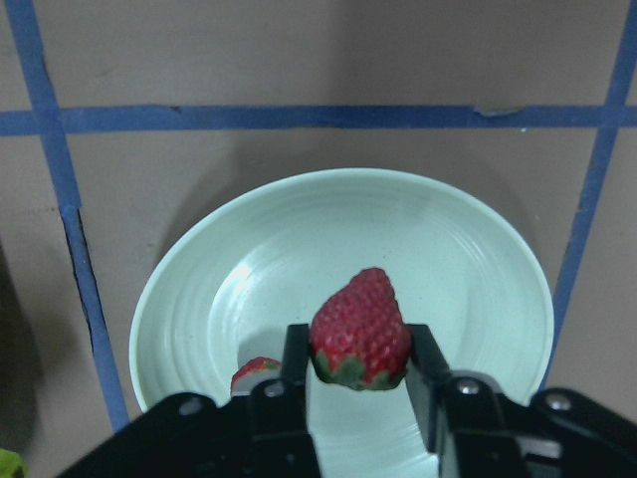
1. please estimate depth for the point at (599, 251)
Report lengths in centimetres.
That's 23.5cm.
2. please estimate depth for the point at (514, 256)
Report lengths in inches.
I'd say 8.1in.
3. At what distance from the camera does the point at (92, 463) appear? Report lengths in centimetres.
Estimated at 8.7cm.
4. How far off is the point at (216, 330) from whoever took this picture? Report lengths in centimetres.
It's roughly 22.1cm from the lens.
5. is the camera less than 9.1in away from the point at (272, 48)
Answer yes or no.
yes
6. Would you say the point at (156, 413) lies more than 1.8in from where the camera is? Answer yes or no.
yes
